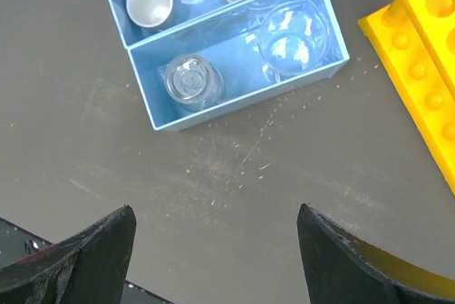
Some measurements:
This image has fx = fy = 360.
Is the yellow holed rack seen at (447, 65) left or right of the robot hand? -> right
Determine how far the end effector tips are from the blue divided tray seen at (211, 27). Give it in centimeters. Leave out the unit. -> 22.2
How far does the TCP still need to travel forward to reach the level of the yellow holed rack seen at (447, 65)? Give it in centimeters. Leave out the unit. -> 13.4
